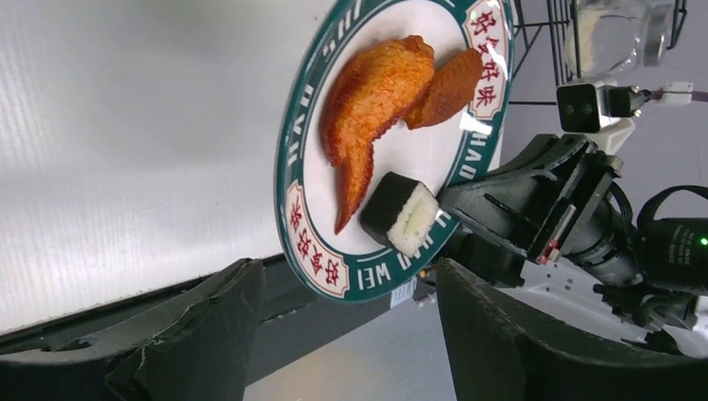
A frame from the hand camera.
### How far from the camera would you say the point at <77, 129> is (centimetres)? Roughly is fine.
27 centimetres

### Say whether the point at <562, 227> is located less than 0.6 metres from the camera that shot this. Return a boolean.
True

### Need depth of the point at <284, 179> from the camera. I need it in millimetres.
173 millimetres

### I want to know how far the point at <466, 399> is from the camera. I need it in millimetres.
108 millimetres

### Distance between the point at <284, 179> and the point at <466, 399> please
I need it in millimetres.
107 millimetres

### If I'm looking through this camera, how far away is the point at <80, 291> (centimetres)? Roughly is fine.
29 centimetres

